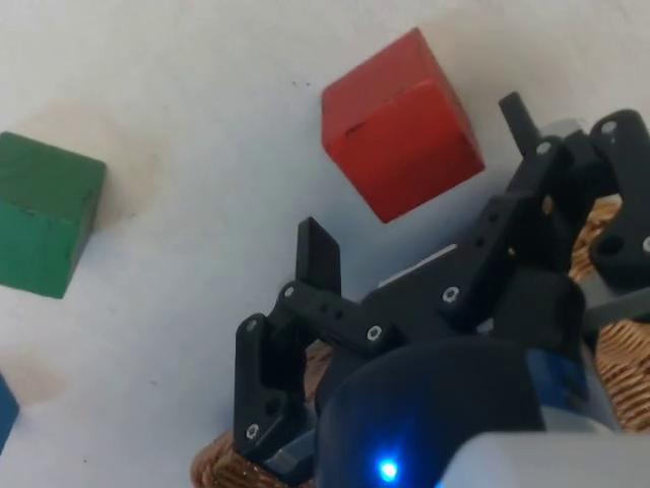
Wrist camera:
Query: Judging by depth only, is the spot at (x=394, y=88) nearer to the viewer than the spot at (x=620, y=98)? Answer yes or no.
Result: Yes
Query: Find the depth of the spot at (x=389, y=37). Report lengths in inches. Reply in plain English.
Result: From the viewpoint of this photo, the spot at (x=389, y=37) is 10.4 inches away.
Query: From where this photo was taken, how far away is the spot at (x=21, y=365)? Report lengths in inches. Reply in plain English.
Result: By my estimate, the spot at (x=21, y=365) is 15.8 inches from the camera.
Query: Pick the farther one: the spot at (x=286, y=194) or the spot at (x=118, y=313). Reply in plain English.
Result: Of the spot at (x=286, y=194) and the spot at (x=118, y=313), the more distant from the viewpoint is the spot at (x=118, y=313).
